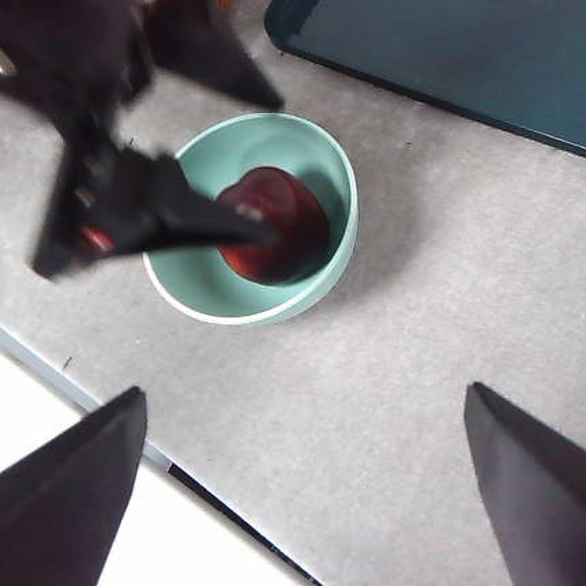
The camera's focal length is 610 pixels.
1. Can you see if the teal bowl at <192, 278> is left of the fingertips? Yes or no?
yes
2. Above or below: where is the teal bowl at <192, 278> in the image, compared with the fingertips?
The teal bowl at <192, 278> appears above the fingertips in the image.
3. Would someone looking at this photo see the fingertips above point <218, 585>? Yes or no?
Yes.
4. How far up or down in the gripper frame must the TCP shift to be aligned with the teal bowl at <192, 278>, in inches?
For the arm to point straight at the teal bowl at <192, 278>, its up/down shift in gripper coordinates is 2.3 in down.
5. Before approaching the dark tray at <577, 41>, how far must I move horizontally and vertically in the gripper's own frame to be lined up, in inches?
The in-plane displacement from the gripper axis to the dark tray at <577, 41> amounts to 6.1 in to the right and 2.3 in up.
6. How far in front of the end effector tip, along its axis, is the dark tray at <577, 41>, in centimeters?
Roughly 26.7 cm ahead of the tips.
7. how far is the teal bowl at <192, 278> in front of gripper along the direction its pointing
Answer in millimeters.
About 200 mm, forward only.
